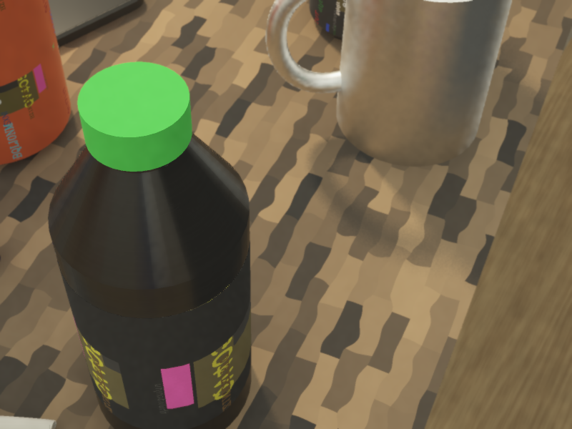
Pixel column 18, row 424 appears at a camera distance of 33.4 centimetres.
The distance from pixel column 18, row 424 to the bottle near column 155, row 256 is 12.5 centimetres.
Relative to pixel column 390, row 17, pixel column 206, row 65 is further back by 10.5 centimetres.
